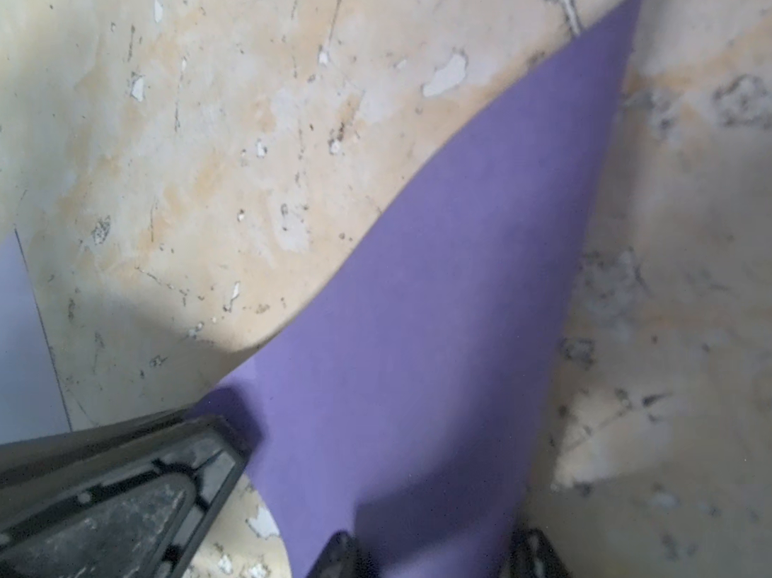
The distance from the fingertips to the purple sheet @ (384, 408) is 2.9 cm.
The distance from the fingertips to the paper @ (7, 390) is 25.9 cm.
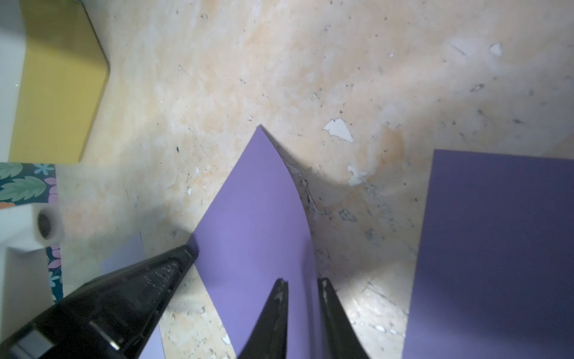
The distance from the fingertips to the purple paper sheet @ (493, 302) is 8.8 cm.
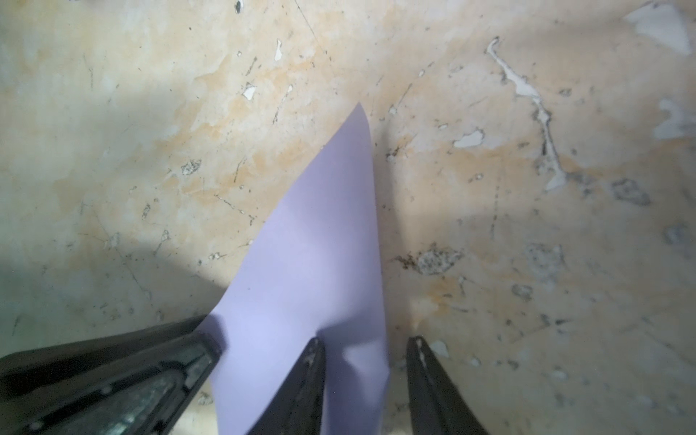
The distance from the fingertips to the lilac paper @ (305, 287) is 3.3 cm.
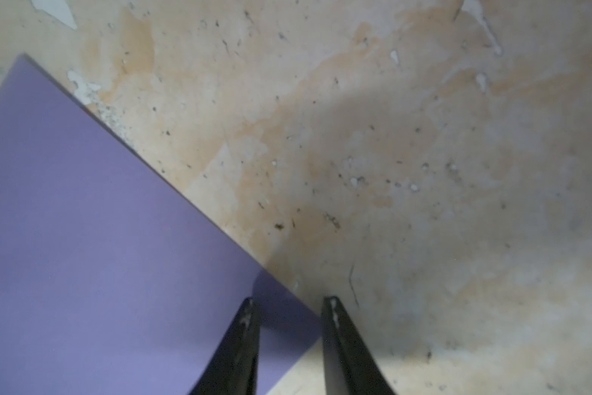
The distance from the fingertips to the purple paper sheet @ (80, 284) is 8.2 cm.
